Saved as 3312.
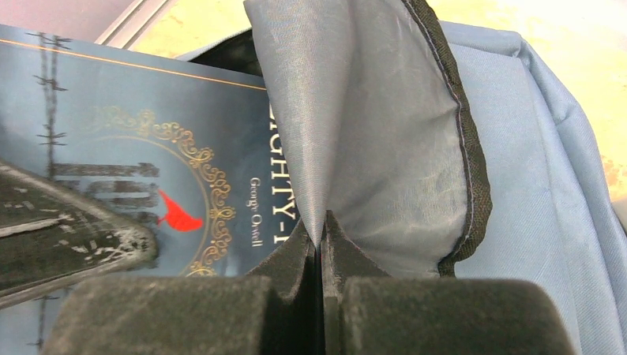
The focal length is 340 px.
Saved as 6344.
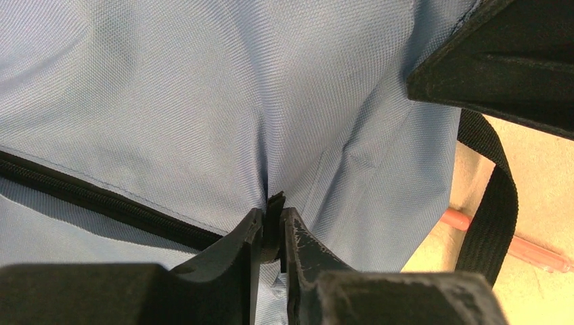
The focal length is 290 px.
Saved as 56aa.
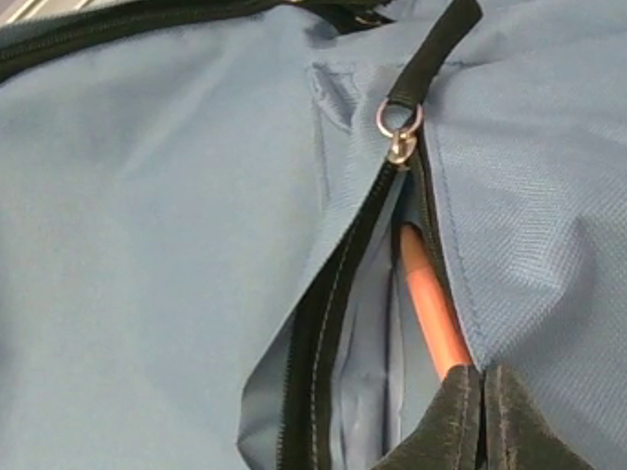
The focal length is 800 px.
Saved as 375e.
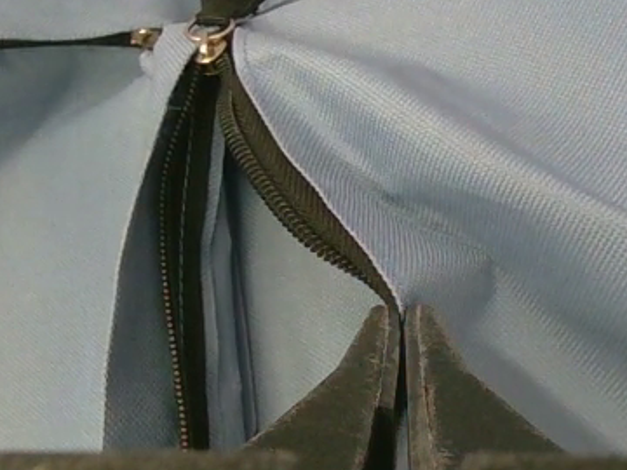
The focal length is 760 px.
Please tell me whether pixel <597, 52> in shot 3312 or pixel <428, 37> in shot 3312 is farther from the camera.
Of pixel <597, 52> in shot 3312 and pixel <428, 37> in shot 3312, the more distant from the viewpoint is pixel <597, 52> in shot 3312.
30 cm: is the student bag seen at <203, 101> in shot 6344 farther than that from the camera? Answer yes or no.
no
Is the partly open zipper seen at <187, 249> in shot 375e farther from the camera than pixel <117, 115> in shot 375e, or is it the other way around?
Given the partly open zipper seen at <187, 249> in shot 375e and pixel <117, 115> in shot 375e, the farther one from the lens is pixel <117, 115> in shot 375e.
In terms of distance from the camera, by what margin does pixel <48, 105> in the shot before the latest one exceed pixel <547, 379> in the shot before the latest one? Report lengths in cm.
Pixel <48, 105> in the shot before the latest one is more remote from the camera than pixel <547, 379> in the shot before the latest one by 12.1 cm.
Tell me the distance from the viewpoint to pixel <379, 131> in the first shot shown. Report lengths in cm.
The camera is separated from pixel <379, 131> in the first shot shown by 17.5 cm.
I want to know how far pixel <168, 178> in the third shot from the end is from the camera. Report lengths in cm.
Pixel <168, 178> in the third shot from the end lies at roughly 16.1 cm from the camera.
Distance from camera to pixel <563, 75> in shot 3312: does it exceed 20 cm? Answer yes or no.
yes
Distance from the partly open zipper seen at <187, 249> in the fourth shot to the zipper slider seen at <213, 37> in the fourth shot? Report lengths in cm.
Straight-line distance, the zipper slider seen at <213, 37> in the fourth shot to the partly open zipper seen at <187, 249> in the fourth shot: 5.6 cm.
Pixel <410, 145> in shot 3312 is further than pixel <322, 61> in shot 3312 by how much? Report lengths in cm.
Taking pixel <322, 61> in shot 3312 as the reference, pixel <410, 145> in shot 3312 is farther away by 5.0 cm.
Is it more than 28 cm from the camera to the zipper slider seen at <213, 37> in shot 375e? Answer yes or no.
no
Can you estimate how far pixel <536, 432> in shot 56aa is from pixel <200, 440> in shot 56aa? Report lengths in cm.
From pixel <200, 440> in shot 56aa to pixel <536, 432> in shot 56aa it is 19.9 cm.
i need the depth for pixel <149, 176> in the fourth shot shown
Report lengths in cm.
The distance between the lens and pixel <149, 176> in the fourth shot shown is 20.7 cm.
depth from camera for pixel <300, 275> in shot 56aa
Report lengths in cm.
The image puts pixel <300, 275> in shot 56aa at a depth of 27.2 cm.
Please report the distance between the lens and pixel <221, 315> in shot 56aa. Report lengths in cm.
Pixel <221, 315> in shot 56aa has a depth from the camera of 28.8 cm.
